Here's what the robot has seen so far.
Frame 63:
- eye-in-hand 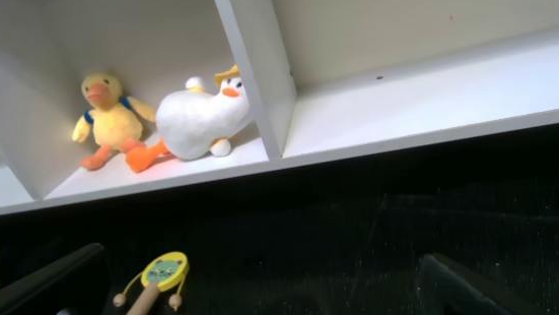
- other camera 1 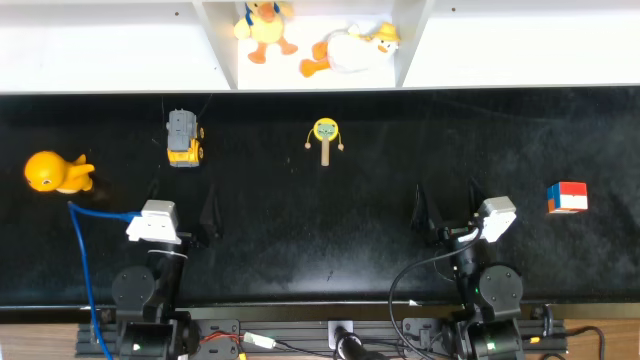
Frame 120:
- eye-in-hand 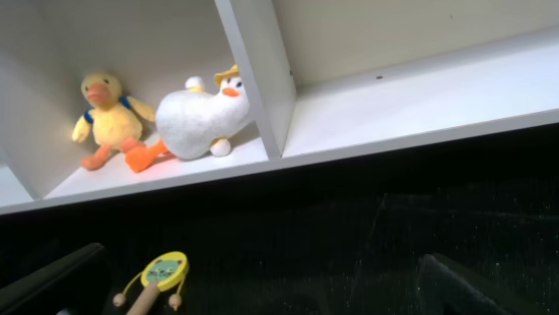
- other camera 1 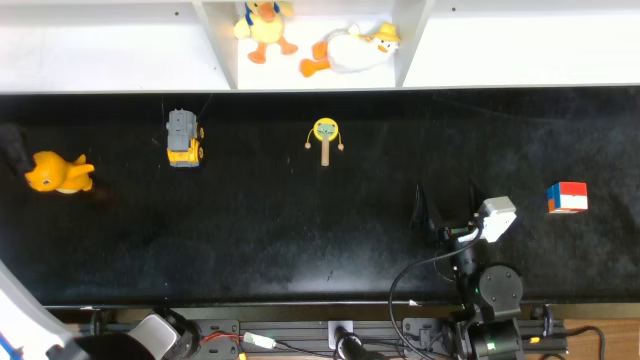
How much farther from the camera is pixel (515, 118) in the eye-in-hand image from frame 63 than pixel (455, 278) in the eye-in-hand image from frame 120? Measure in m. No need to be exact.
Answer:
0.19 m.
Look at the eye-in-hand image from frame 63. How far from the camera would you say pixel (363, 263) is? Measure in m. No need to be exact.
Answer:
About 0.30 m.
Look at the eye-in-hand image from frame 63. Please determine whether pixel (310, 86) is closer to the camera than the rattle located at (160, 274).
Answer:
No.
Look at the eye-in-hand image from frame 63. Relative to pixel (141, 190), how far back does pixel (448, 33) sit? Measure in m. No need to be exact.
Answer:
About 0.07 m.
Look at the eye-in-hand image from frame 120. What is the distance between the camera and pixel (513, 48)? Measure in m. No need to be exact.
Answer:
About 0.39 m.
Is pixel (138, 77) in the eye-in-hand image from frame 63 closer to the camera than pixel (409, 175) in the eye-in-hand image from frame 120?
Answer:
No.
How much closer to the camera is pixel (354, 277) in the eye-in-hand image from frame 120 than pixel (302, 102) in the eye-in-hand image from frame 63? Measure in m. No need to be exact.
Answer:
0.14 m.
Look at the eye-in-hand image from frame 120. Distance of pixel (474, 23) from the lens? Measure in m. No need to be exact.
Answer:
About 0.42 m.
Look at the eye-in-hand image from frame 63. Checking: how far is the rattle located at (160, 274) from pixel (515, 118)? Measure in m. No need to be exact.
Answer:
About 0.35 m.
